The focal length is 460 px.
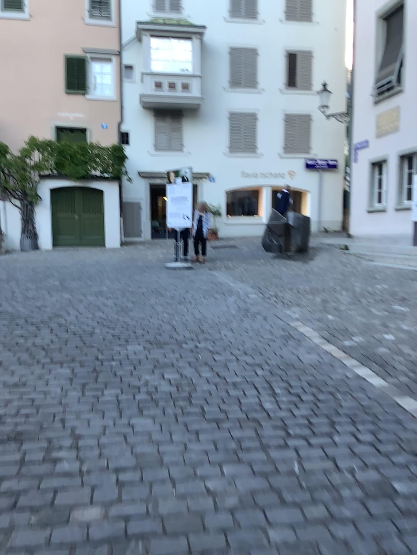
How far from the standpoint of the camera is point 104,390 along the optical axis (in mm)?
3342

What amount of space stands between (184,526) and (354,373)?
228 centimetres

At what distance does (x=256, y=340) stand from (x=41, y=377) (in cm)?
209

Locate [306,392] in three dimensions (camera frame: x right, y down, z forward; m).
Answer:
(0.72, 0.89, 3.37)

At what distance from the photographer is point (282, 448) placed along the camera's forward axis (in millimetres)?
2578

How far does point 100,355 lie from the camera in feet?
13.5

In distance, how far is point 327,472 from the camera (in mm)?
2355

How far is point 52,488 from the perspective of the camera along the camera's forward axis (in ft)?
7.15

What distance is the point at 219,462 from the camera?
243 centimetres

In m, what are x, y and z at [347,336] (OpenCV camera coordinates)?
(1.46, 0.68, 4.81)

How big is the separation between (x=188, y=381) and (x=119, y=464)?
1205 millimetres

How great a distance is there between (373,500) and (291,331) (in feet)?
9.42

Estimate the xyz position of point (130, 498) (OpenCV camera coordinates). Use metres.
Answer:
(-0.35, 1.04, 2.10)

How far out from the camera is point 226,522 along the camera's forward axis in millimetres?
1958

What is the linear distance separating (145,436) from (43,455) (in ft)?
1.85

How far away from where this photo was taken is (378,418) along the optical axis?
2.99 meters

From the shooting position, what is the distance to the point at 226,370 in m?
3.79
